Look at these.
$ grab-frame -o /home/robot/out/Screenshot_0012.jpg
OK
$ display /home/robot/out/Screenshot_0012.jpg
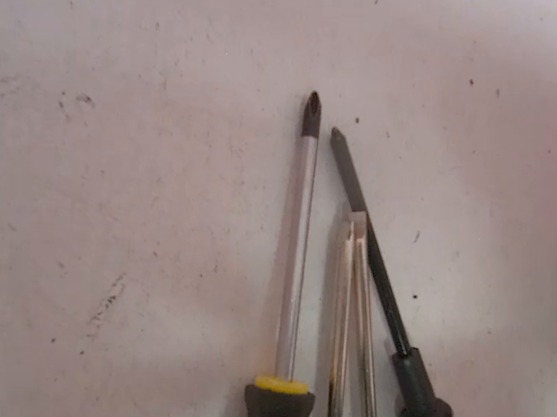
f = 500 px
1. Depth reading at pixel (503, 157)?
7.1in.
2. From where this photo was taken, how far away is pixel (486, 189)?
6.9in.
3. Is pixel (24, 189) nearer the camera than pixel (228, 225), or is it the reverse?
Pixel (24, 189).
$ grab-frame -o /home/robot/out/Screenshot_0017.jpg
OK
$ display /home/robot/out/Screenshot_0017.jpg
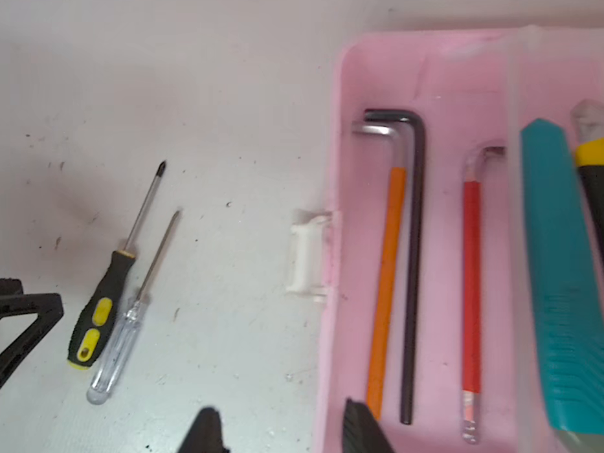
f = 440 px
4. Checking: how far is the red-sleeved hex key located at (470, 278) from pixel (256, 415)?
6.7in.
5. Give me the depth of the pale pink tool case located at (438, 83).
12.3in.
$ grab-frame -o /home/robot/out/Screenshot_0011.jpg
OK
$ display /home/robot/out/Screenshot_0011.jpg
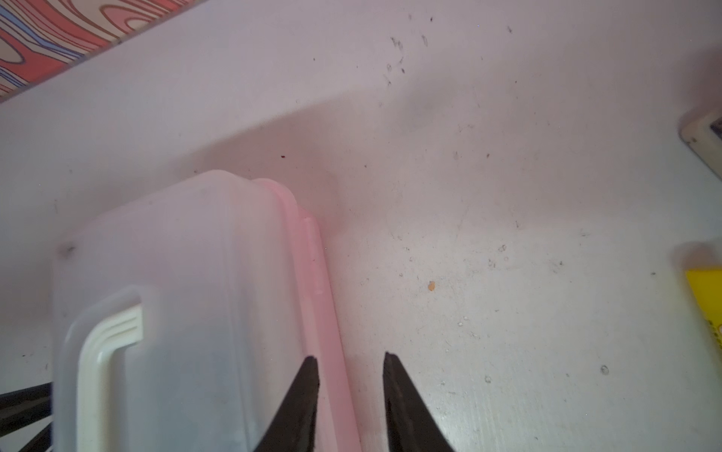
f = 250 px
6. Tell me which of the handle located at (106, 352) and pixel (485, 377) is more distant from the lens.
Pixel (485, 377).
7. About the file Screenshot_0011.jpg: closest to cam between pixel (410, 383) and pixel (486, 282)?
Pixel (410, 383).
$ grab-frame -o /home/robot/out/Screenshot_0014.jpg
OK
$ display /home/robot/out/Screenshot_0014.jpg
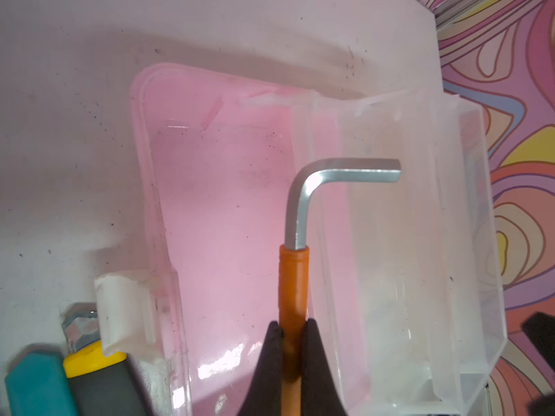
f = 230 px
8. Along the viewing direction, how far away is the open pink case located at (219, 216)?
8.4in.
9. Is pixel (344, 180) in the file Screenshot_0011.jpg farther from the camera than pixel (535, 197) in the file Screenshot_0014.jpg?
No.
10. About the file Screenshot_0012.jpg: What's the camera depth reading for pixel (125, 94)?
4.9in.
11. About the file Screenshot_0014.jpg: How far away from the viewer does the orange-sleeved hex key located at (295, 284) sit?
3.4in.
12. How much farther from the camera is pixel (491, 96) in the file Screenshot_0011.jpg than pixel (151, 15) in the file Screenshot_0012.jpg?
3.8in.
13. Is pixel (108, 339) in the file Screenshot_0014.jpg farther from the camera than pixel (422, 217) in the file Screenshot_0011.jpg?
No.
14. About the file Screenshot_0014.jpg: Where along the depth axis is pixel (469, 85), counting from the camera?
20.0in.
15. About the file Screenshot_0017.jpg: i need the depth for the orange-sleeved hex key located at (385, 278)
12.1in.
